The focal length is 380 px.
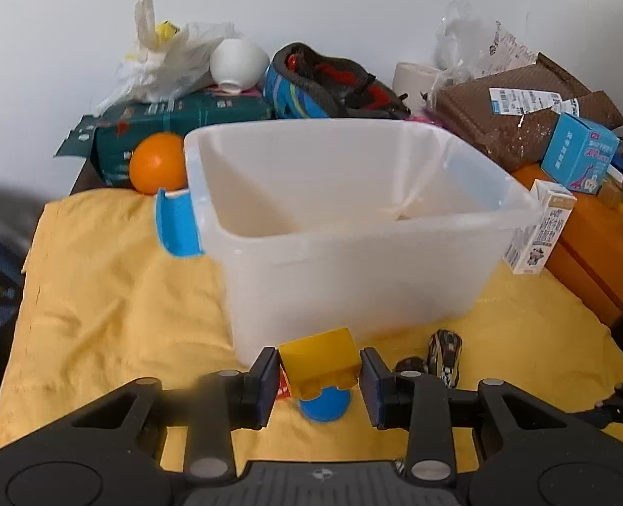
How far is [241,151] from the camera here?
0.330 m

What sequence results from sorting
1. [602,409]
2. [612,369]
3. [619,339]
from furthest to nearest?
[619,339] → [612,369] → [602,409]

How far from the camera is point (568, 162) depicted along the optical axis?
412mm

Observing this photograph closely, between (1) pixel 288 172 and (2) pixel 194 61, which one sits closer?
(1) pixel 288 172

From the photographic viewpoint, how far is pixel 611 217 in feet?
1.284

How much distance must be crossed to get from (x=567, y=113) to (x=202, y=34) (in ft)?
1.738

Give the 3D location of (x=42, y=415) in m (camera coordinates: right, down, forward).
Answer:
(-0.199, 0.116, 0.204)

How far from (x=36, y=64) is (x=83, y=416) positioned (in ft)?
2.374

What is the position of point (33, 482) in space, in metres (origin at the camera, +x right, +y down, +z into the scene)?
(-0.051, 0.041, 0.044)

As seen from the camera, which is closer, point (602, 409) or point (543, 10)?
point (602, 409)

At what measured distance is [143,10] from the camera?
0.330 m

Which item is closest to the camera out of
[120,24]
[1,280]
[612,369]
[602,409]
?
[602,409]

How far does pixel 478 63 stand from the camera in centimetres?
58.8

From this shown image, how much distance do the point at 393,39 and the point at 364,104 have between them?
0.153 metres

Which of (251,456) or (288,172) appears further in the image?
(288,172)

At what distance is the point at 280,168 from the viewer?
0.355 metres

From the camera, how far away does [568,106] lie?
431mm

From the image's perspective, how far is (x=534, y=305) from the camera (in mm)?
371

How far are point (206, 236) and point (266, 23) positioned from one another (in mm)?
554

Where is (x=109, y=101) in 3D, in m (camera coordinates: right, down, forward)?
(-0.303, -0.230, 0.473)

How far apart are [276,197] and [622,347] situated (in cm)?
43.4

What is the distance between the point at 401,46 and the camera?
655mm

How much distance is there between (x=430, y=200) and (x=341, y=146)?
0.122m
